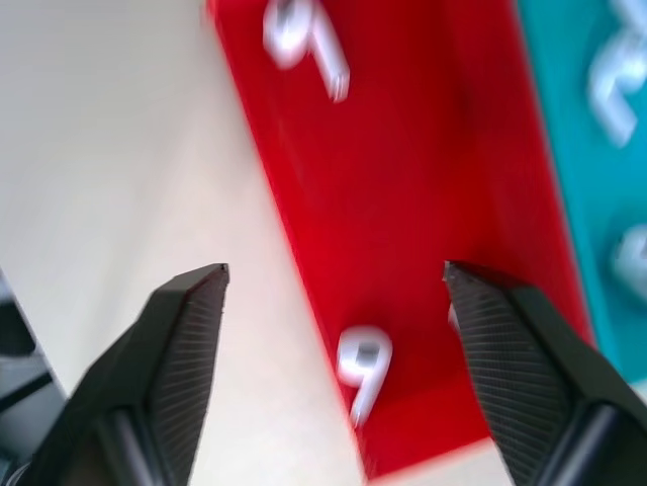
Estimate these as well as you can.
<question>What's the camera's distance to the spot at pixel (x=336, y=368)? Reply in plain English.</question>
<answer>From the viewpoint of this photo, the spot at pixel (x=336, y=368) is 7 inches away.</answer>
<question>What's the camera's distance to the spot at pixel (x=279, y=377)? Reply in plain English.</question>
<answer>From the viewpoint of this photo, the spot at pixel (x=279, y=377) is 7 inches away.</answer>
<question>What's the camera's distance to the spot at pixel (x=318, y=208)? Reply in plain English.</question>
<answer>From the viewpoint of this photo, the spot at pixel (x=318, y=208) is 7 inches away.</answer>
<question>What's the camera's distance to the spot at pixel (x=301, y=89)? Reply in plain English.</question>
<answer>From the viewpoint of this photo, the spot at pixel (x=301, y=89) is 6 inches away.</answer>
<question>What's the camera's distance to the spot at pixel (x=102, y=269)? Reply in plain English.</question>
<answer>From the viewpoint of this photo, the spot at pixel (x=102, y=269) is 7 inches away.</answer>
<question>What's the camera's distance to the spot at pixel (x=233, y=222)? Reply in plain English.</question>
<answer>From the viewpoint of this photo, the spot at pixel (x=233, y=222) is 7 inches away.</answer>
